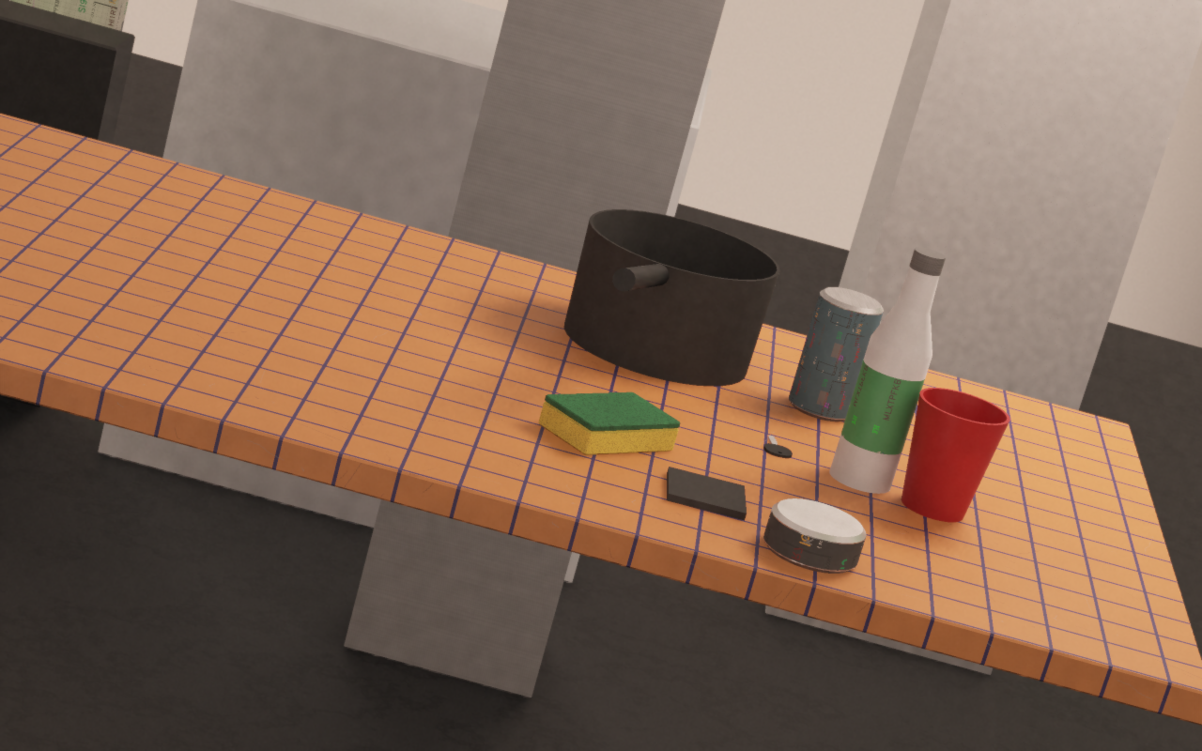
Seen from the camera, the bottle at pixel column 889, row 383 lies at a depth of 266cm.
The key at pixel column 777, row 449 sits 273cm from the camera.
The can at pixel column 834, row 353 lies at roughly 284cm from the camera.
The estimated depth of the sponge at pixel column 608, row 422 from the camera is 259cm.
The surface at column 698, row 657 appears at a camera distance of 455cm.
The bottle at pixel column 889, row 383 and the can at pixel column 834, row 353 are 19cm apart.
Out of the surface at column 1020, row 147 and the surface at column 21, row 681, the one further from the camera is the surface at column 1020, row 147.
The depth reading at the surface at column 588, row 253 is 288cm.
